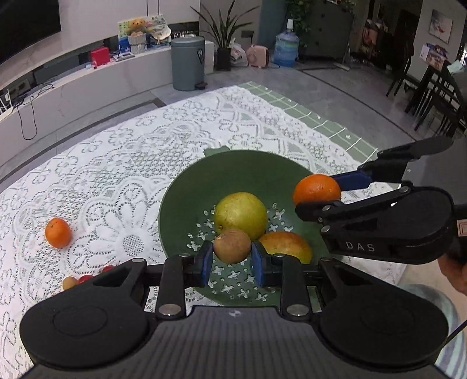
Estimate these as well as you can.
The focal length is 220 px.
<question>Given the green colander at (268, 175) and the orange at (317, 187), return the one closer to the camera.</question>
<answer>orange</answer>
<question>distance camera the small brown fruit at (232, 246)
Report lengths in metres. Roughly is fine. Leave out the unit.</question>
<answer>0.14</answer>
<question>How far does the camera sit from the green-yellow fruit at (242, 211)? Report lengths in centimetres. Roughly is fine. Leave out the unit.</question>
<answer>24</answer>
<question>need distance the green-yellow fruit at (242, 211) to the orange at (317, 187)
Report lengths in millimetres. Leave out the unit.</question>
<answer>88</answer>
